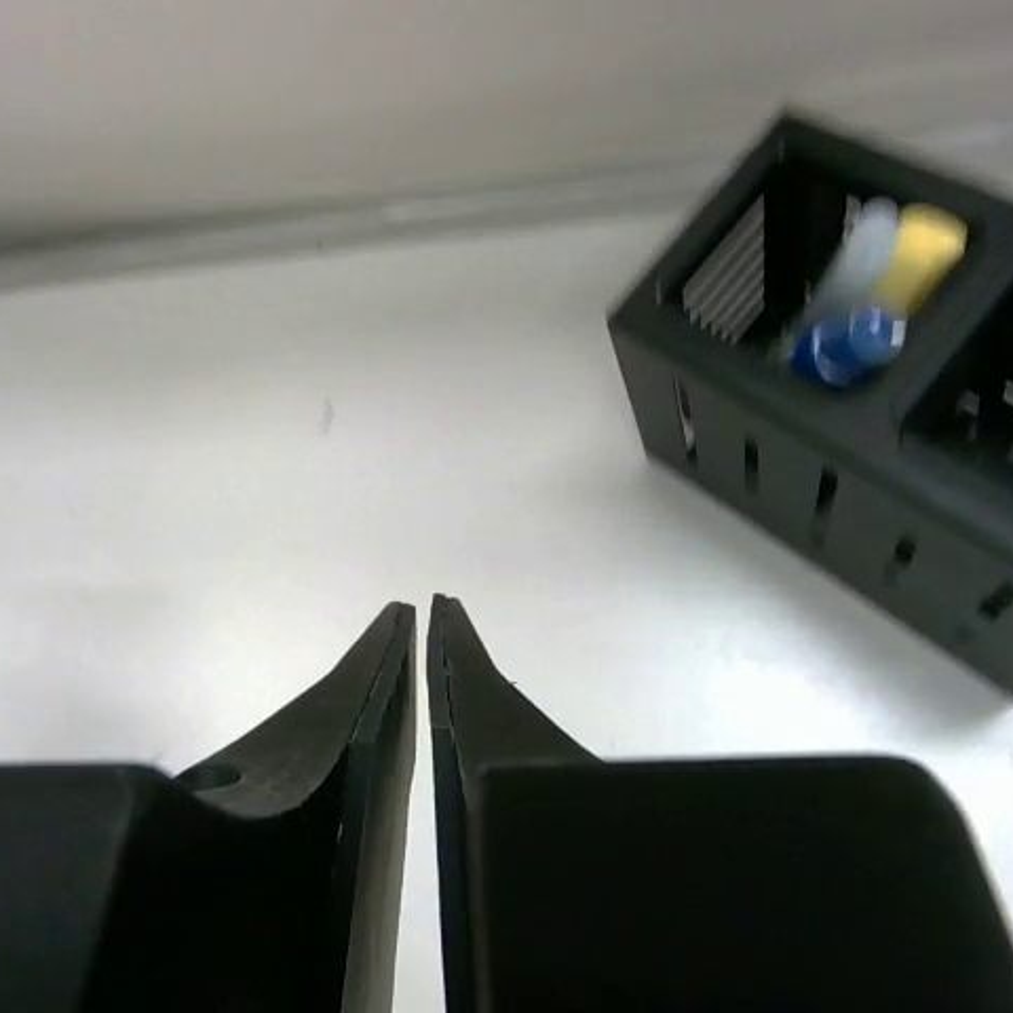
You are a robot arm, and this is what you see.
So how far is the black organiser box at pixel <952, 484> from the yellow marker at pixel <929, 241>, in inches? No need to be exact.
3
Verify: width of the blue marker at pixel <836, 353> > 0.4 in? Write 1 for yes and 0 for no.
1
